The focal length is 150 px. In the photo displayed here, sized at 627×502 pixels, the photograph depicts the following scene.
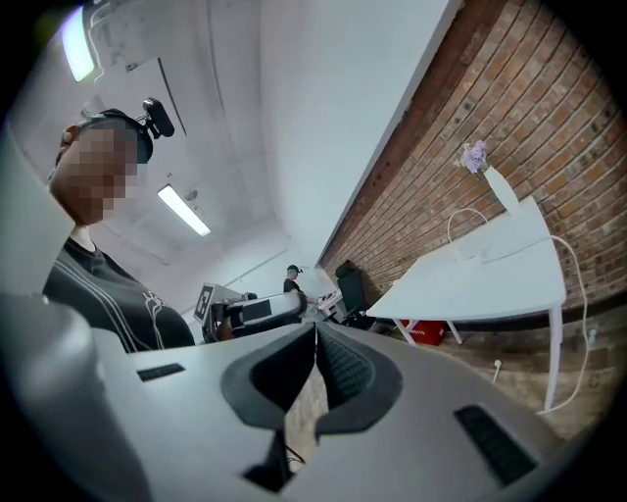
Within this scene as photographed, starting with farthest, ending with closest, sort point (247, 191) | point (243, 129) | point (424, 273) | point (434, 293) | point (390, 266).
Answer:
point (247, 191) → point (243, 129) → point (390, 266) → point (424, 273) → point (434, 293)

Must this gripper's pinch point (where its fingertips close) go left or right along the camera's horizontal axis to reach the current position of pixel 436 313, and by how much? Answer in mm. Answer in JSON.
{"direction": "right", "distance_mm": 369}

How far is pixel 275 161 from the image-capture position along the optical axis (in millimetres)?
1901

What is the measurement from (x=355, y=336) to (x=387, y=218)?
46.00 inches

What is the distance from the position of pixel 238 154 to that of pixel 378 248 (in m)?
2.27

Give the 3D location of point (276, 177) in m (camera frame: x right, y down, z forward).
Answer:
(-0.623, -1.198, 2.206)

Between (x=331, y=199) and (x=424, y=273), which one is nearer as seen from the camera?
(x=424, y=273)

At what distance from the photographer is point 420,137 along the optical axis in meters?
0.56

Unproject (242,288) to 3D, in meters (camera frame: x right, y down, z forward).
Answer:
(-1.538, 0.775, 2.895)

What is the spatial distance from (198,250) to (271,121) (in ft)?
10.35

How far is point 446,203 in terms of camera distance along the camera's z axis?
0.64 meters

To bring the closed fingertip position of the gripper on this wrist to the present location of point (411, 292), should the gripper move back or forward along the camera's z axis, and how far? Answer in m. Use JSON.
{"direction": "forward", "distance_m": 0.496}

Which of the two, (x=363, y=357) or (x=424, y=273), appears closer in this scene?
(x=363, y=357)

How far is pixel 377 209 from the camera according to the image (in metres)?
1.11

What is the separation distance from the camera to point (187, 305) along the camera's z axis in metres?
2.53

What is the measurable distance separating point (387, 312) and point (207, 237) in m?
3.56

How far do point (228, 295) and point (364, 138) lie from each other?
0.98 metres

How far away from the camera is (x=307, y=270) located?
317.2 centimetres

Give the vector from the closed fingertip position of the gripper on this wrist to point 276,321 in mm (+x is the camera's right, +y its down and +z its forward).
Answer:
(-38, 28, 55)

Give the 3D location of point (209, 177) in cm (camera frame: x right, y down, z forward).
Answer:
(-159.6, -111.5, 181.1)

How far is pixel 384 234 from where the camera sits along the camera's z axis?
1.19 m

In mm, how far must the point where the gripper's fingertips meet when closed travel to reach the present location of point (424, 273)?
823

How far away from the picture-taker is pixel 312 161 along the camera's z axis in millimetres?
1247

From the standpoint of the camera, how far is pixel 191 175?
1.59 m

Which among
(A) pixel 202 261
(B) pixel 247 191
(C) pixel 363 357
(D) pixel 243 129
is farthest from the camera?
(A) pixel 202 261

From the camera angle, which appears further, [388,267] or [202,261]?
[202,261]

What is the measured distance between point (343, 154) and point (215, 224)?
2.86 m
